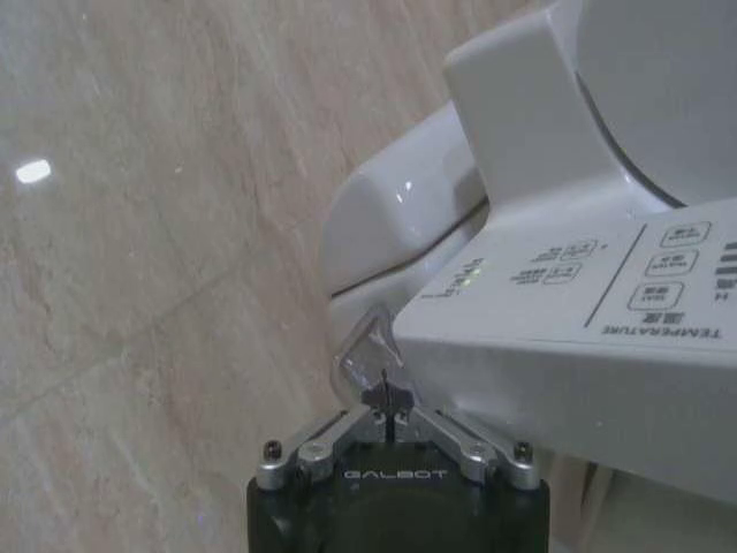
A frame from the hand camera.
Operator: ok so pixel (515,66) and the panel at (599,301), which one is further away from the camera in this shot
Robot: pixel (515,66)
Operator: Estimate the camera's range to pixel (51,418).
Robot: approx. 25.9cm
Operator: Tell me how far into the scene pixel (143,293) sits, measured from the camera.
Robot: approx. 30.1cm
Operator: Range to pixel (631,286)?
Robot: approx. 11.4cm
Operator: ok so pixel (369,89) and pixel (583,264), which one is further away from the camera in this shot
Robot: pixel (369,89)
